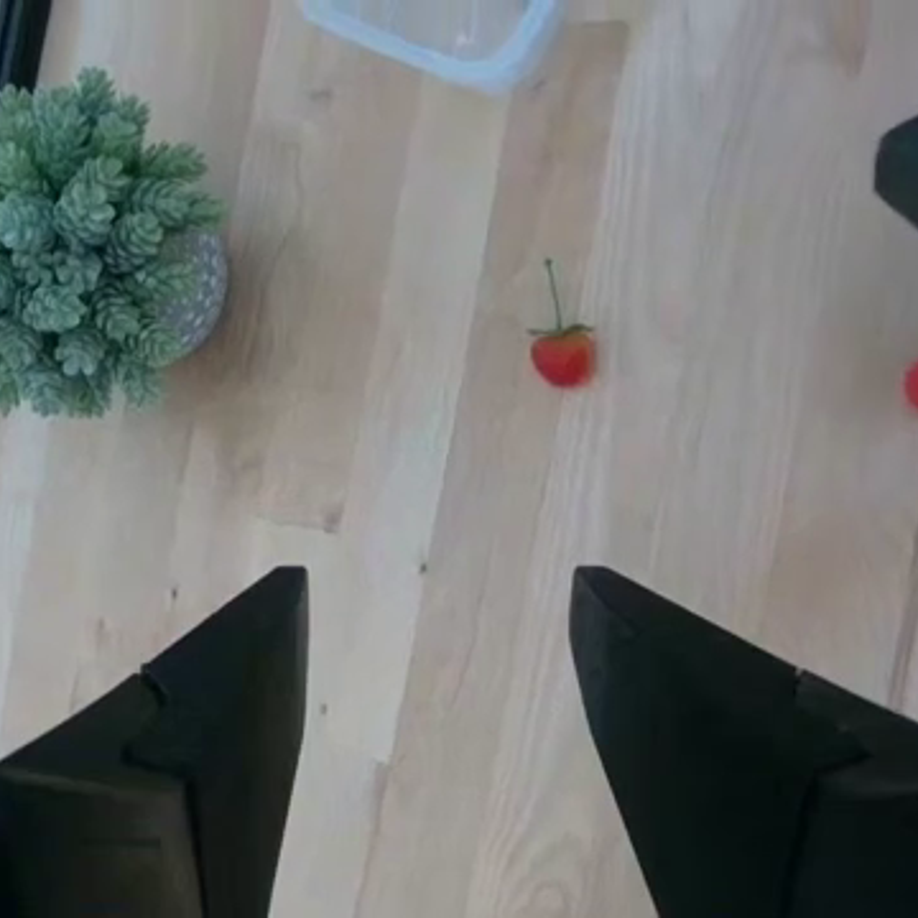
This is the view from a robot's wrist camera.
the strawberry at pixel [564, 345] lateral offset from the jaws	right by 72 millimetres
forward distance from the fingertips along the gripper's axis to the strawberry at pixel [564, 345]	253 millimetres
